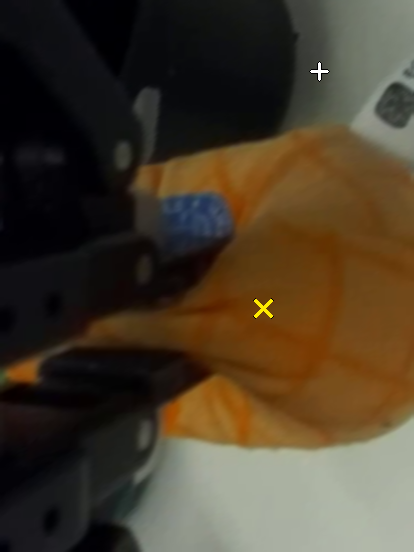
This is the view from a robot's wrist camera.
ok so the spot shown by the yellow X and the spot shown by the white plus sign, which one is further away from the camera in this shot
The spot shown by the white plus sign

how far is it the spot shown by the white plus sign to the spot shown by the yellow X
Roughly 20.3 cm

